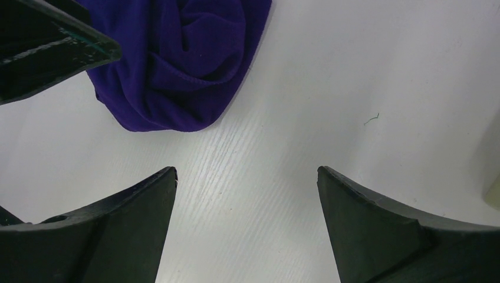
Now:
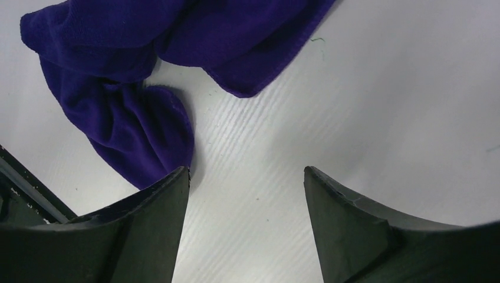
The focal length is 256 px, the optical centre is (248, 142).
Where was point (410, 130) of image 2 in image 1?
[315, 119]
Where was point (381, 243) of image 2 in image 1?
on the gripper
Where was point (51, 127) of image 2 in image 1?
[40, 167]
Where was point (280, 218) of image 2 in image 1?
[241, 205]
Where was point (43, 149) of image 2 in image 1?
[31, 190]
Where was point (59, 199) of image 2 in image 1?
hidden
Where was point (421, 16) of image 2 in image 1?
[305, 47]
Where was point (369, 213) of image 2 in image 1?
on the gripper
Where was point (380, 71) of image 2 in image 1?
[289, 84]
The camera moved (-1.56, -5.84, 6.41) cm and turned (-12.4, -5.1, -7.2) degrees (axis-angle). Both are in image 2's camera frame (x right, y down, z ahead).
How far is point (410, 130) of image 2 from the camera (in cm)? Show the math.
Match in image 1: (315, 119)
Lens distortion: small
Without the rotation = (315, 119) rotated by (12.4, 5.1, 7.2) degrees = (350, 71)
Shift in x = 350 − 410 = -60 px
Pixels from centre = 350 − 248 = 102 px
Depth = (focal length × move right − pixels from centre × move ahead) ÷ shift = (256 × (-1.56) − 102 × 6.41) ÷ (-60) = (-399.36 − 653.82) ÷ (-60) = -1053.18 ÷ (-60) = 17.6 cm
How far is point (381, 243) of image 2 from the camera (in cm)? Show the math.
Match in image 1: it moves with the camera, so can't triangulate
Estimated depth ≈ 6.2 cm
